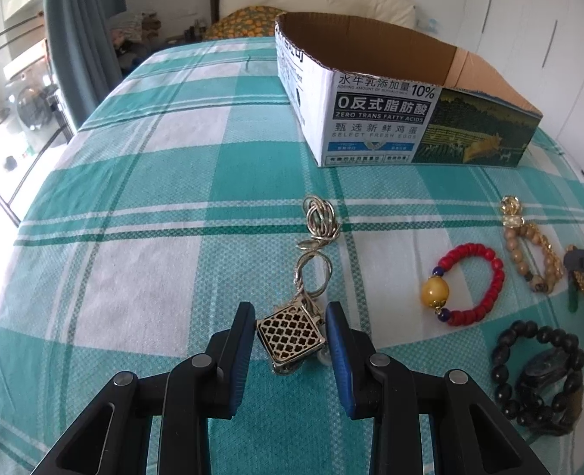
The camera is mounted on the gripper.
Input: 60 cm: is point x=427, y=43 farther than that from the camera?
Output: no
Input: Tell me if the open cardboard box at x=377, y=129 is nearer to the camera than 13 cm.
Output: no
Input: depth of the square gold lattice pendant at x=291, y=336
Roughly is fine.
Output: 11 cm
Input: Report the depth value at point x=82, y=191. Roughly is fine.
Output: 18 cm
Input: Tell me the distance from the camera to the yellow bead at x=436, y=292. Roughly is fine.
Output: 13 cm
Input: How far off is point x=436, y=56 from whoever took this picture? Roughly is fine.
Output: 29 cm
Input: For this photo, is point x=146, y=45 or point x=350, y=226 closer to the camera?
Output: point x=350, y=226
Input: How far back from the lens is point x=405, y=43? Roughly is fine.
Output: 28 cm
